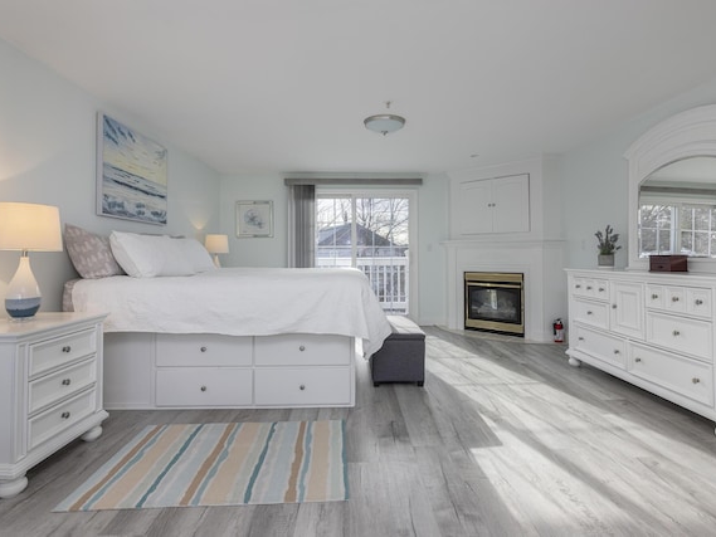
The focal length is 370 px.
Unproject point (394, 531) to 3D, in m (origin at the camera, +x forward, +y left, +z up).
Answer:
(1.35, -0.13, -0.95)

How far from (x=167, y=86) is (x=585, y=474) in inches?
137

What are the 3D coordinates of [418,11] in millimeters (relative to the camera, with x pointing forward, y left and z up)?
(1899, -310, 1310)

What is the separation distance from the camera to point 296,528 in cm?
138

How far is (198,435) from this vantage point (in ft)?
6.96

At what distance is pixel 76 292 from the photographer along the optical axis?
2383 mm

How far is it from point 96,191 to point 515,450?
3.32 metres

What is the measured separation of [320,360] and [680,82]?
3244 millimetres

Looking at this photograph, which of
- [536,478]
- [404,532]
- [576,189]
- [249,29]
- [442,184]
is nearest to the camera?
[404,532]

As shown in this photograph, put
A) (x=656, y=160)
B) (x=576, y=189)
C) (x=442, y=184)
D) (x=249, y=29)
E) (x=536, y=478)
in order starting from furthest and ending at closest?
(x=442, y=184)
(x=576, y=189)
(x=656, y=160)
(x=249, y=29)
(x=536, y=478)

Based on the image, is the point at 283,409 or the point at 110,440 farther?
the point at 283,409

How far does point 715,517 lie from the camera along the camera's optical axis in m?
1.39

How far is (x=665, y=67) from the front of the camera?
95.5 inches

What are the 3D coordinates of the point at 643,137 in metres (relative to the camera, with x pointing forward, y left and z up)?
(3.17, -2.48, 1.13)

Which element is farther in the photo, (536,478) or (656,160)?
(656,160)

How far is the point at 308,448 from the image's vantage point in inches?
77.2

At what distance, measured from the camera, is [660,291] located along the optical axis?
2.45 m

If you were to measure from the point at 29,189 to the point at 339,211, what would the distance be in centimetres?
370

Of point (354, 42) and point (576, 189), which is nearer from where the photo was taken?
point (354, 42)

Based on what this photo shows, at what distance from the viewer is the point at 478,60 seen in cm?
235

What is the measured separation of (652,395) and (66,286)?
4065 millimetres

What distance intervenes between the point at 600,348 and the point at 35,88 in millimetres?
4431

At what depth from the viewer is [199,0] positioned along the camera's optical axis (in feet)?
6.03
